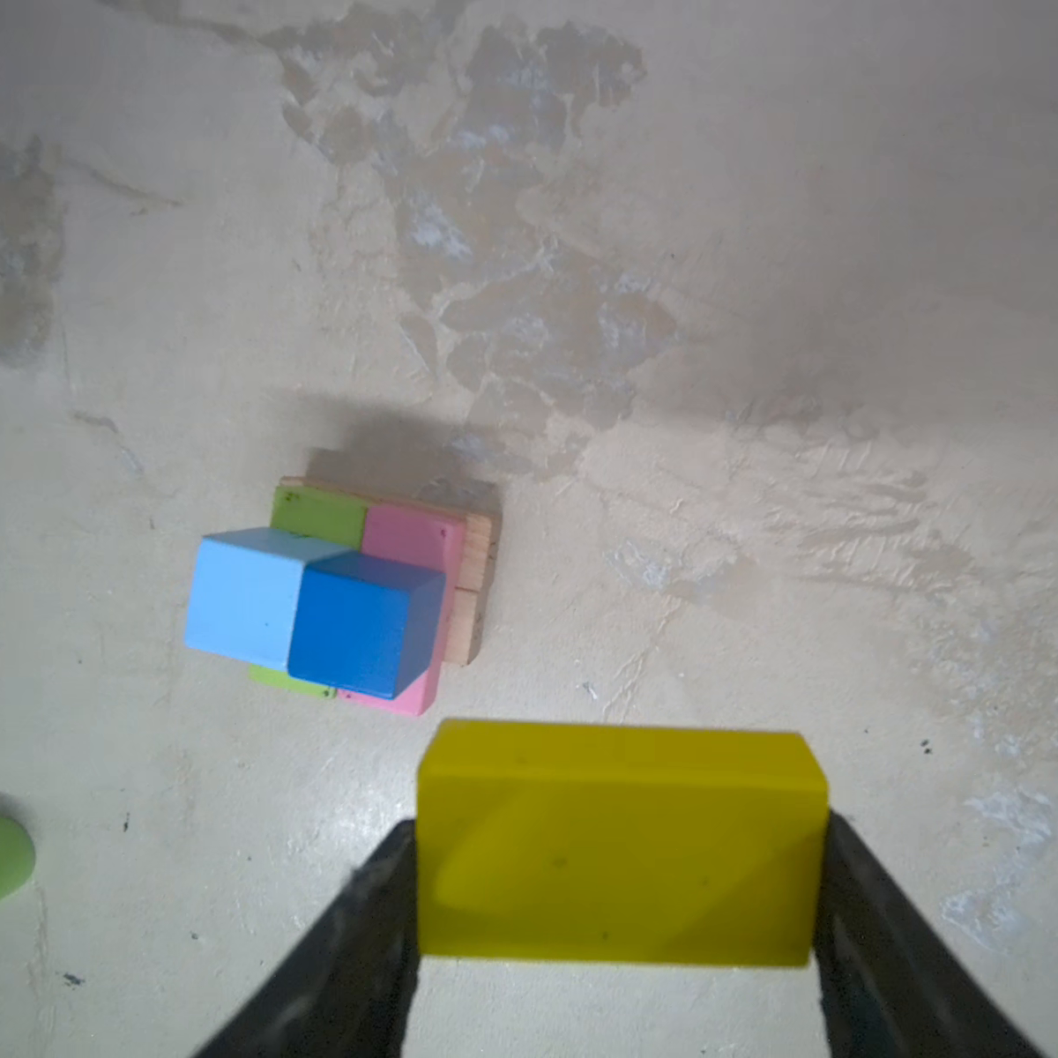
Q: If the yellow block at 605,843 were picked up and set down at the dark-blue cube at 370,604, which way would it have moved across the image: left or right?
A: left
Q: To put the light-blue cube at 247,582 where the yellow block at 605,843 is, should it go right or left in the photo?
A: right
Q: On the screen, to get to the light-blue cube at 247,582, which vertical direction does the yellow block at 605,843 need to take?
A: up
Q: The yellow block at 605,843 is the goal: which vertical direction on screen gets the dark-blue cube at 370,604 there?
A: down
